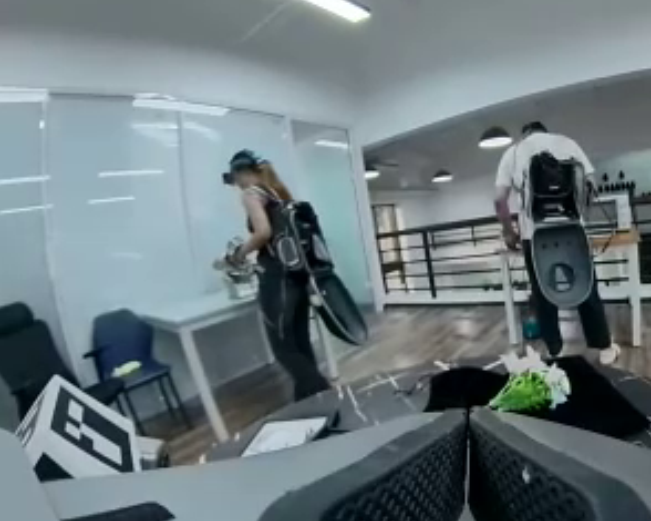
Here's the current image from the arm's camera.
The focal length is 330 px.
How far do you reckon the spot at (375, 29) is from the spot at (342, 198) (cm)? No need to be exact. I'd say 209 centimeters.
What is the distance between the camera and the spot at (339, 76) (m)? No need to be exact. It's 3.87 meters away.
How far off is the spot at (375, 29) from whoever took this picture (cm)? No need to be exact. The camera is 359 centimeters from the spot at (375, 29).
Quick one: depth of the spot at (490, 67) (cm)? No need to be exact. About 270 centimeters from the camera.
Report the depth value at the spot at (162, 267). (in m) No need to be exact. Its depth is about 2.72 meters.
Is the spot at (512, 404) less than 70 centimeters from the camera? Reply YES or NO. YES.
